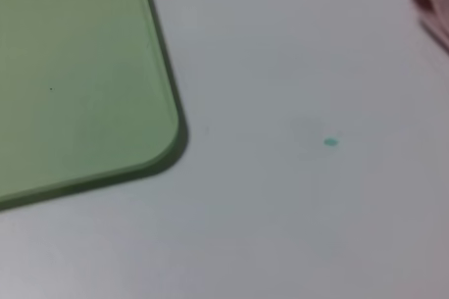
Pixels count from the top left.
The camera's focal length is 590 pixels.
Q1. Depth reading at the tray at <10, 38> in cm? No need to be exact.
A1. 47 centimeters

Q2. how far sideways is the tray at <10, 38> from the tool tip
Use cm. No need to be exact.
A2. left by 16 centimeters

